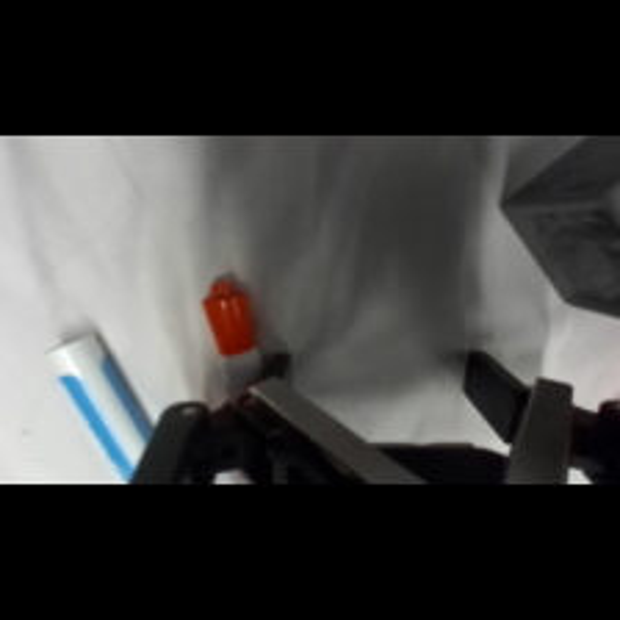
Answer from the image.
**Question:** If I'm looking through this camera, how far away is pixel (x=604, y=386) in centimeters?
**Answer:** 15.1 cm

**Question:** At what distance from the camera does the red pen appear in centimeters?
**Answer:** 13.7 cm

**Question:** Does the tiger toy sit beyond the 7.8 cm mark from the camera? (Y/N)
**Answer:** Not in this picture

